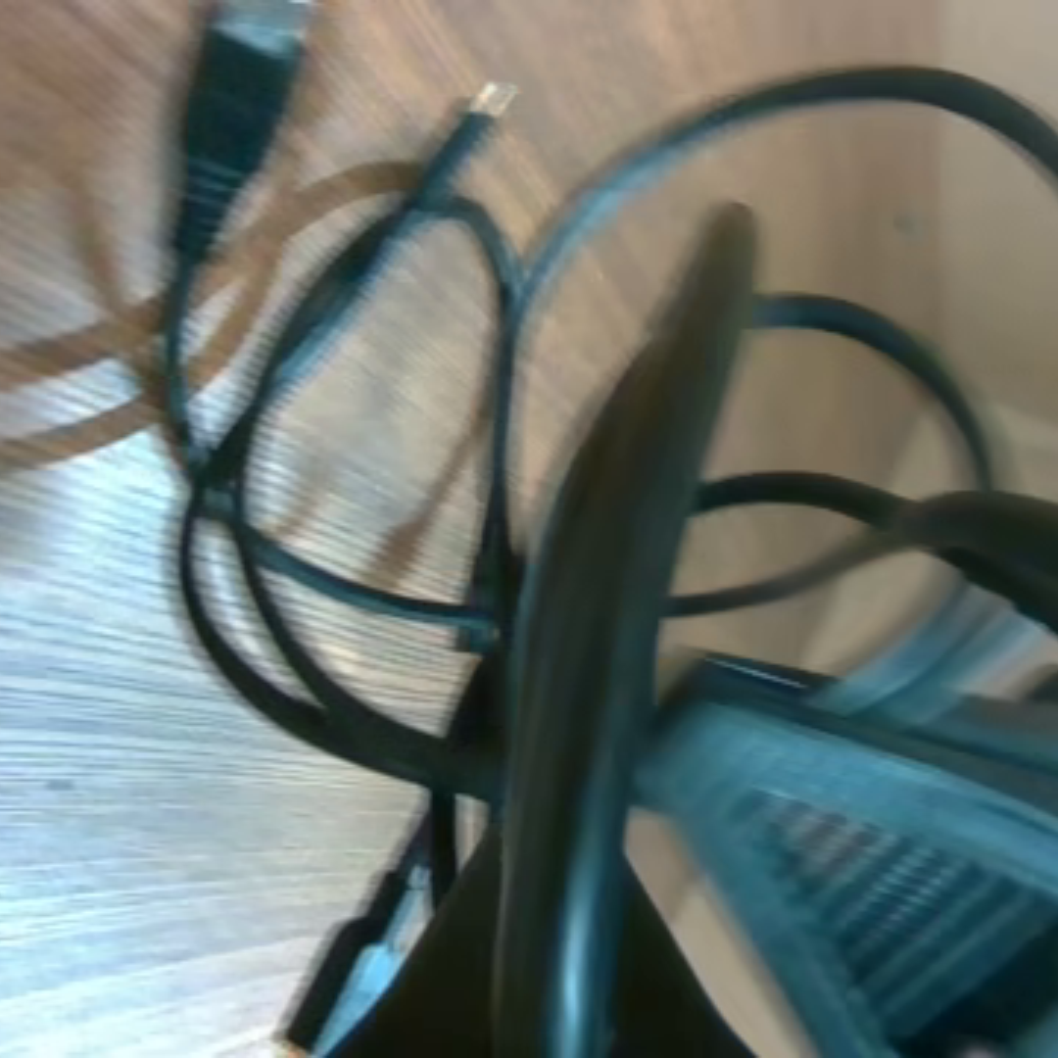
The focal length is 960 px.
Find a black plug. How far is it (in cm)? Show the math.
Location: (248, 63)
Edge pixels: (183, 117), (272, 138)
Span in the image = √((272 − 183)² + (138 − 117)²) = 91 px
Real span ≈ 1.7 cm
Distance = focal length × real span / span in the image = 960 × 1.7 / 91 = 17.9 cm
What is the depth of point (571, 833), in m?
0.064
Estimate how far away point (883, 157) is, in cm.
48.0
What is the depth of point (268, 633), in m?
0.230
